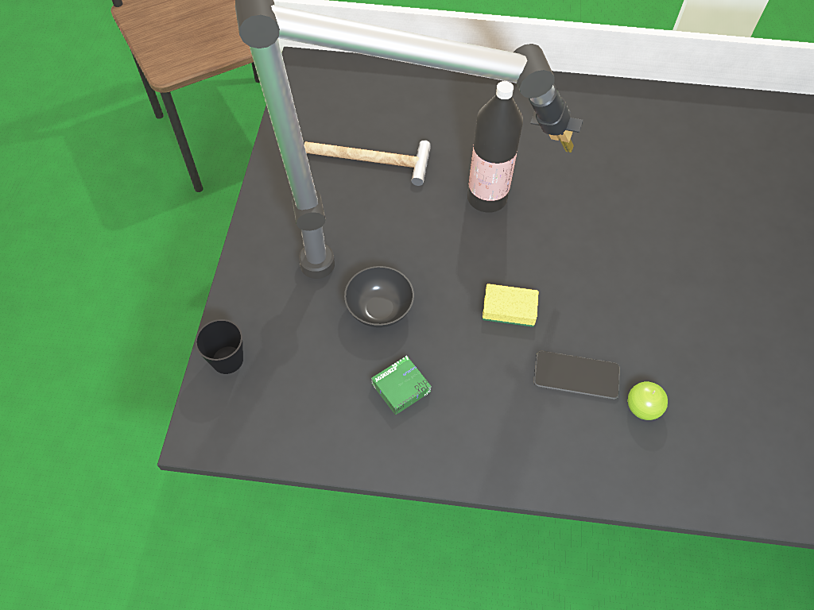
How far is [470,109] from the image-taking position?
5.765ft

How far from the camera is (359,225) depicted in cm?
157.7

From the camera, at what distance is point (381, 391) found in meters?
1.352

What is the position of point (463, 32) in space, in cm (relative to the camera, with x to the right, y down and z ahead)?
(13.3, -64.6, 176.3)

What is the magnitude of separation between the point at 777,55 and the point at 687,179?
381mm

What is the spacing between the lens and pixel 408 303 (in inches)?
56.83

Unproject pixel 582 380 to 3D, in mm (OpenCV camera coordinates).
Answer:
(326, 140, 1388)

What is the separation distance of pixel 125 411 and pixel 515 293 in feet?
3.942

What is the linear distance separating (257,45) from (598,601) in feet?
4.933

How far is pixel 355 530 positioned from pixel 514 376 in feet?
2.446

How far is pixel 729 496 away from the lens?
4.219 ft

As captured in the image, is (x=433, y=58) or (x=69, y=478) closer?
(x=433, y=58)

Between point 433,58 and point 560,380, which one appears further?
point 560,380

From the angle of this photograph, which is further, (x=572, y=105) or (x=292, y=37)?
(x=572, y=105)

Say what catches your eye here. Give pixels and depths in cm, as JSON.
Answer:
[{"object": "box", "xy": [401, 384], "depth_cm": 135.7}, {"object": "bottle", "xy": [494, 150], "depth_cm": 143.5}]

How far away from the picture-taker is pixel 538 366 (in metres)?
1.401

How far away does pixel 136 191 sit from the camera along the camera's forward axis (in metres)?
2.462

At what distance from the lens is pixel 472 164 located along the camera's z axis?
1.518 m
